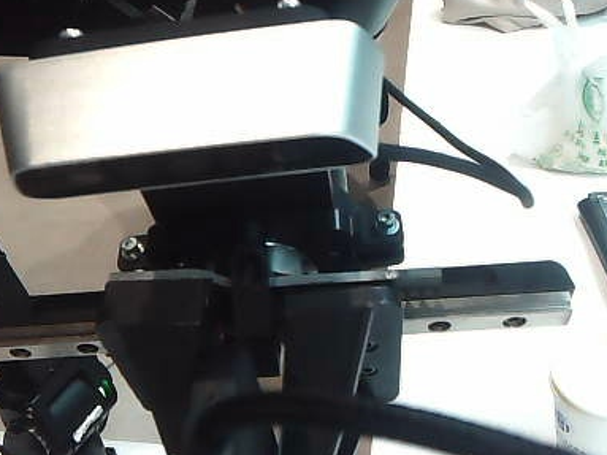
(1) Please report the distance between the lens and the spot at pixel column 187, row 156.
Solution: 13.0 cm
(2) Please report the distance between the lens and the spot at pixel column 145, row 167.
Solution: 13.1 cm
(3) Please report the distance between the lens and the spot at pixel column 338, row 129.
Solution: 13.1 cm
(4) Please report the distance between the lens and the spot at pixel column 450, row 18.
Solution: 129.0 cm
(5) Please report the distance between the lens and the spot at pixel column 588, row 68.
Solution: 83.6 cm
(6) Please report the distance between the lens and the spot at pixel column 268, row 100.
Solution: 13.1 cm
